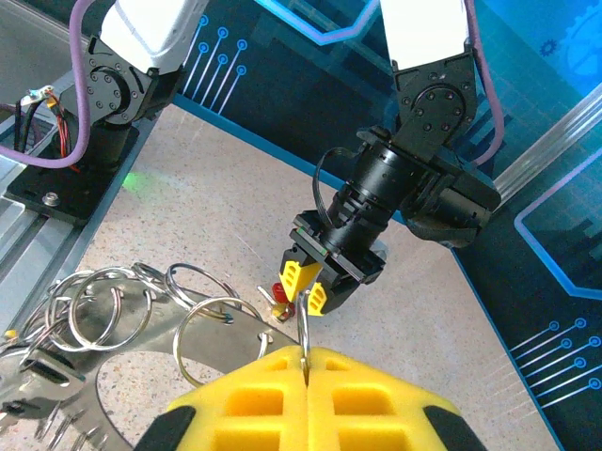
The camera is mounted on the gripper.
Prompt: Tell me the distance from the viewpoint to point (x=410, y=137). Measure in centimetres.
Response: Somewhere near 29.4 centimetres.

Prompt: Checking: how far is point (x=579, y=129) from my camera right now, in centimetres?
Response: Somewhere near 75.8 centimetres.

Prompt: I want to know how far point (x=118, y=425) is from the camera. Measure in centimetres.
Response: It's 25.8 centimetres away.

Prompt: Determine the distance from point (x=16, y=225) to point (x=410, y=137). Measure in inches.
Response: Roughly 13.5 inches.

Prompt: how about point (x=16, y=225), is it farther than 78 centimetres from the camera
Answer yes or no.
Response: No

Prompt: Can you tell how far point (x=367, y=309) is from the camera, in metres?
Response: Looks like 0.526 metres.

